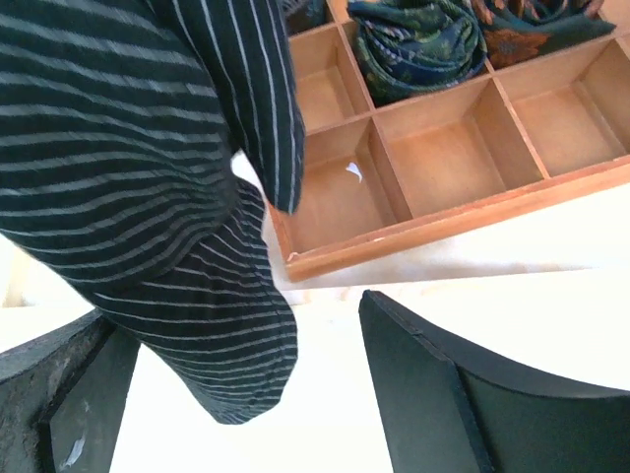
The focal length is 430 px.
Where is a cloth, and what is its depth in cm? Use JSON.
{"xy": [420, 44], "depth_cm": 27.6}
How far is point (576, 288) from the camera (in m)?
0.277
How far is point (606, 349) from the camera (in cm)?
27.0
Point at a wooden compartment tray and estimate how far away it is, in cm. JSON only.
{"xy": [556, 128], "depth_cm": 31.5}
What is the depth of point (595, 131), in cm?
31.0
